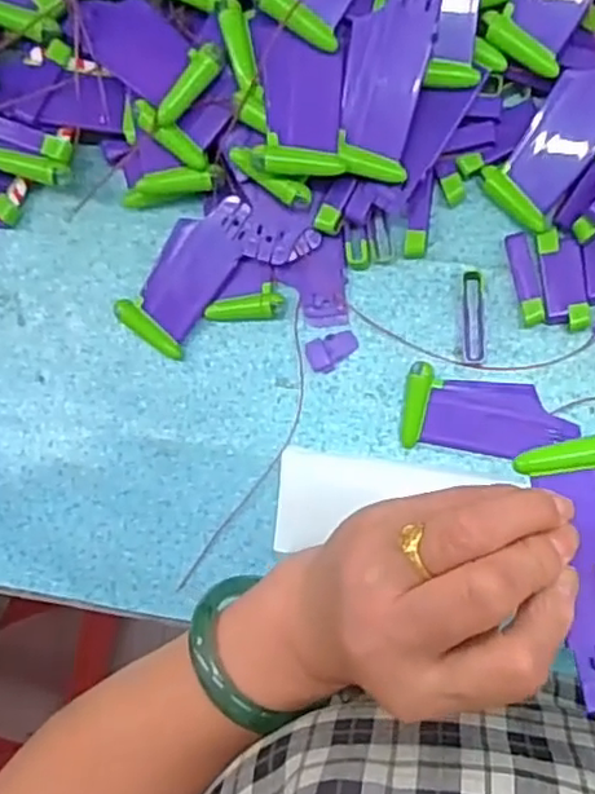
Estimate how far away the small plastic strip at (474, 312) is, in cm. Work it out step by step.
Opposite edges: (472, 269), (474, 366)
Actual size ~ 4.9 cm
Size in the image = sqrt((474 - 472)**2 + (366 - 269)**2) = 97 px
Focal length ~ 760 px
Distance = focal length * actual size / size in the image = 760 * 4.9 / 97 = 38.4 cm
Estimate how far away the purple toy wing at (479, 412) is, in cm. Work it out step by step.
Opposite edges: (402, 407), (579, 428)
Actual size ~ 9.1 cm
Size in the image = sqrt((579 - 402)**2 + (428 - 407)**2) = 178 px
Distance = focal length * actual size / size in the image = 760 * 9.1 / 178 = 38.9 cm
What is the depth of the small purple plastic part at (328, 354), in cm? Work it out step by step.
Opposite edges: (306, 360), (358, 341)
Actual size ~ 2.9 cm
Size in the image = sqrt((358 - 306)**2 + (360 - 341)**2) = 55 px
Distance = focal length * actual size / size in the image = 760 * 2.9 / 55 = 40.1 cm
